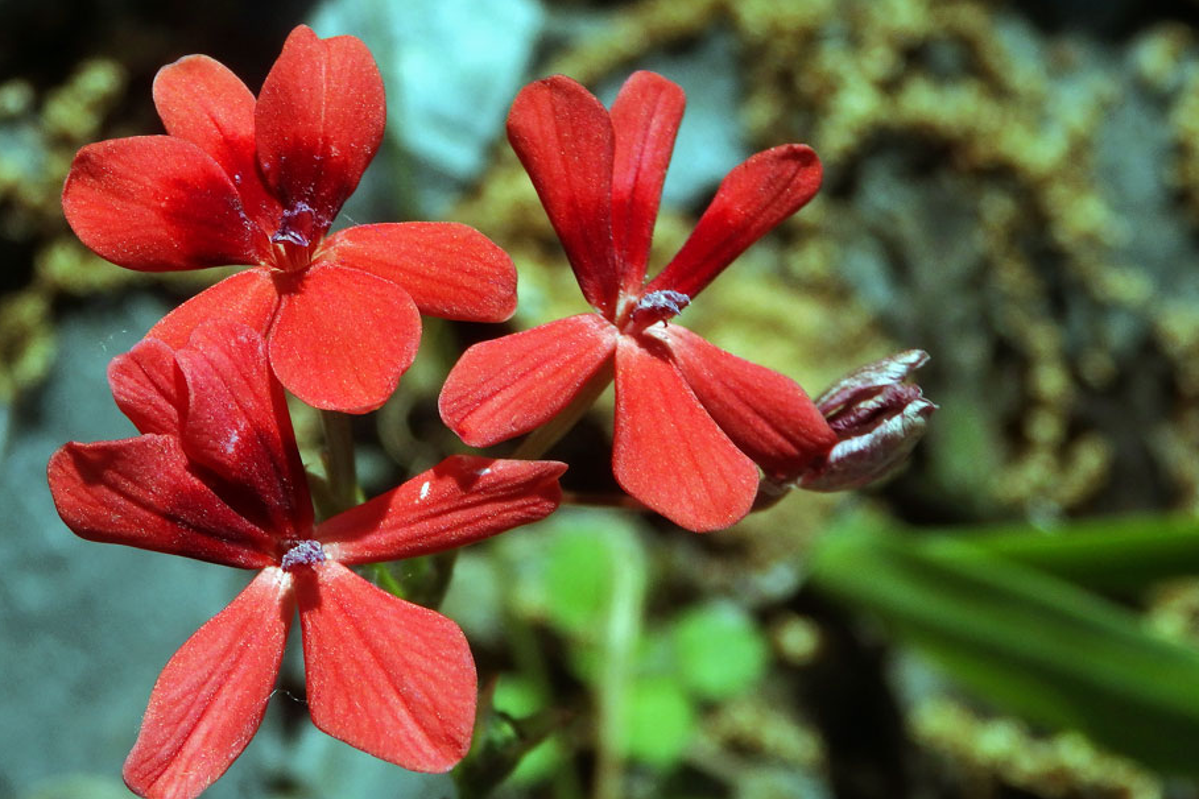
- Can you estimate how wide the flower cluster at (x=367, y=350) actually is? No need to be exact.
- 4 cm
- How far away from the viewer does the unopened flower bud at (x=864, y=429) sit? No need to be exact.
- 9 cm
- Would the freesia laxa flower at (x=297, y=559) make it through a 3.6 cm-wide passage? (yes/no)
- Yes
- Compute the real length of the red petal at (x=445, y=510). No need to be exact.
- 1 cm
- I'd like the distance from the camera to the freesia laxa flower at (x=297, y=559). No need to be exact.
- 9 cm
